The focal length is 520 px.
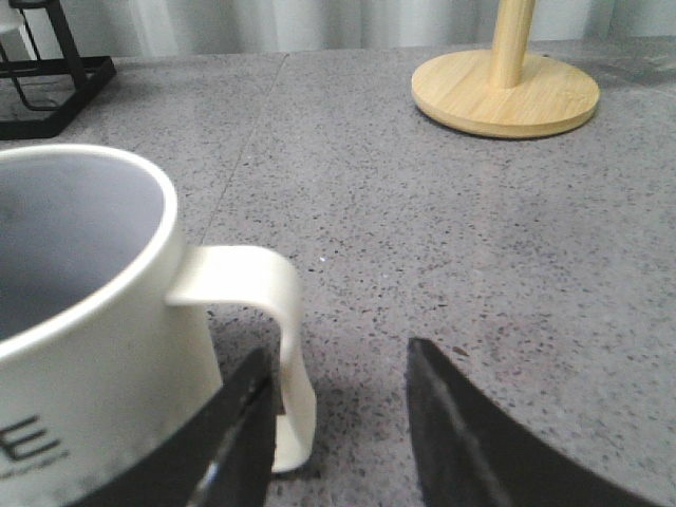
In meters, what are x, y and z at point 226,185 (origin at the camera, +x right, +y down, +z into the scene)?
(-0.063, -0.033, 0.303)

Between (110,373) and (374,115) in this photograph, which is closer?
(110,373)

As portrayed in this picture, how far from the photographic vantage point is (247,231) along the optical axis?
26.5cm

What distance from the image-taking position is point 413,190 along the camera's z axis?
289 millimetres

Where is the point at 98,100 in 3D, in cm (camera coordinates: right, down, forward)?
(-18.7, -11.1, 41.5)

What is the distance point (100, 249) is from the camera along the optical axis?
5.74 inches

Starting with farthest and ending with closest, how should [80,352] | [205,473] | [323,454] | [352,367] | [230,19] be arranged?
1. [230,19]
2. [352,367]
3. [323,454]
4. [80,352]
5. [205,473]

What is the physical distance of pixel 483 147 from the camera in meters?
0.323

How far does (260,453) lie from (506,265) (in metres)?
0.171

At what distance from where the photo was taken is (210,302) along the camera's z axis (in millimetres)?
108

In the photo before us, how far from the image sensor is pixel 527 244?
245 mm

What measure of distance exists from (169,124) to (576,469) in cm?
36.0

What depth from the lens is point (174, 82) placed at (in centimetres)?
44.0

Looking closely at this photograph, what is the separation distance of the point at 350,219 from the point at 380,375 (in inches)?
3.95

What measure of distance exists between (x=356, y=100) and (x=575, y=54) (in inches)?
7.90

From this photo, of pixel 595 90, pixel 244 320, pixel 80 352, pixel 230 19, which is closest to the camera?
pixel 80 352

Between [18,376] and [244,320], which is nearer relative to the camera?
[18,376]

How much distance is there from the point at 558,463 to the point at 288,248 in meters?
0.192

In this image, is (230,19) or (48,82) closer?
(48,82)

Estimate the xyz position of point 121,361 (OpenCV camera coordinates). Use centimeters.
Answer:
(-4.0, 2.3, 9.8)

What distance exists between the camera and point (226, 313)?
0.719 feet

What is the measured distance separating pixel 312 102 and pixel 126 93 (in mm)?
157

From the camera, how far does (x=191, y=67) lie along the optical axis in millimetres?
469
